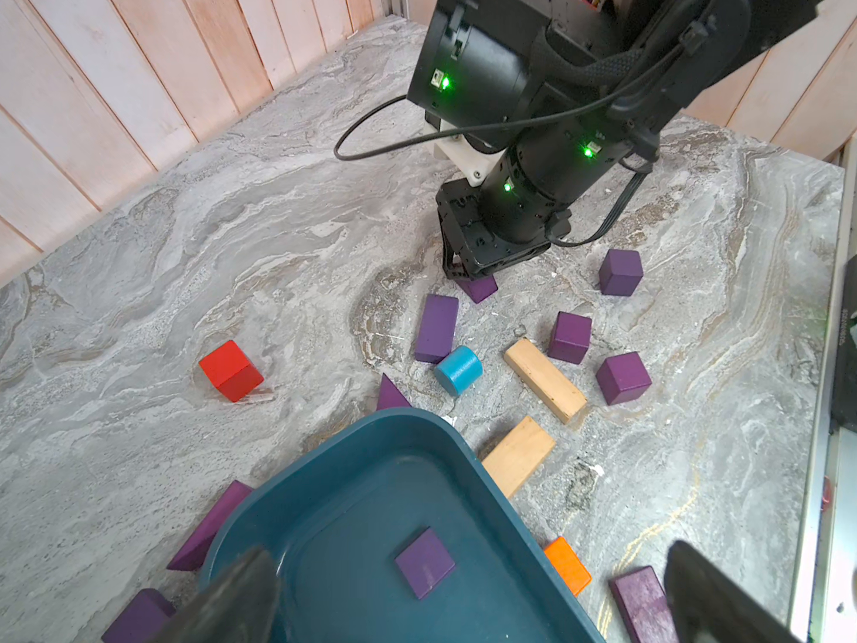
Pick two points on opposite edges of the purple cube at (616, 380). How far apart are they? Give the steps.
Real size ≈ 3.7 cm
Edge pixels: (600, 387), (644, 368)
Size in pixels = √((644 - 600)² + (387 - 368)²) = 48 px
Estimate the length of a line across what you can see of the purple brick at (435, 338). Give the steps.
Real size ≈ 6.1 cm
Edge pixels: (431, 362), (444, 296)
Size in pixels = √((444 - 431)² + (362 - 296)²) = 67 px
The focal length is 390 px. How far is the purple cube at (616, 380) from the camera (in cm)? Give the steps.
Depth = focal length · real size / size in pixels = 390 · 3.7 / 48 = 30.1 cm
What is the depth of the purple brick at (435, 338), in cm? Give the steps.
Depth = focal length · real size / size in pixels = 390 · 6.1 / 67 = 35.5 cm
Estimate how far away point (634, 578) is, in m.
0.260
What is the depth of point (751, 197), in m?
0.465
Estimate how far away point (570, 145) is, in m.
0.215
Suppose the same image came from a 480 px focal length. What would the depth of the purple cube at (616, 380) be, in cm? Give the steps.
Depth = focal length · real size / size in pixels = 480 · 3.7 / 48 = 37.0 cm
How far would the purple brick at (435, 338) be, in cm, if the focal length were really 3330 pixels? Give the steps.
Depth = focal length · real size / size in pixels = 3330 · 6.1 / 67 = 303.2 cm
